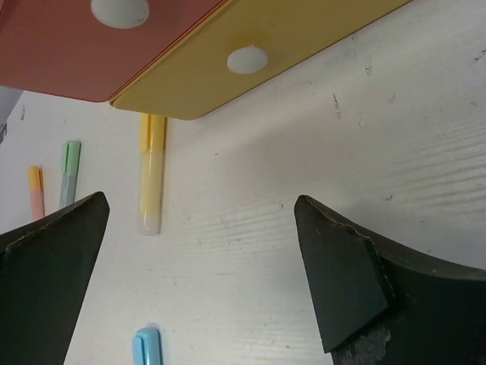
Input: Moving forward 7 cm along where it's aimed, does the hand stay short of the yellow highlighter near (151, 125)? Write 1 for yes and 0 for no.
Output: 1
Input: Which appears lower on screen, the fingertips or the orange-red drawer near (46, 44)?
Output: the fingertips
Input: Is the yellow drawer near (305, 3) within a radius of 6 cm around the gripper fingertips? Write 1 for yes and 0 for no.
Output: 0
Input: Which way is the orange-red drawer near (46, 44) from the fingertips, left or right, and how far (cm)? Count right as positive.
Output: -7.0
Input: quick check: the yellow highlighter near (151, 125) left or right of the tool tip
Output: left
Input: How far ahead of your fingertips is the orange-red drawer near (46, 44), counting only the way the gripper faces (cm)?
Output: 5.4
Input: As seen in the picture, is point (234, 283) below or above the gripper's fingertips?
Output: below
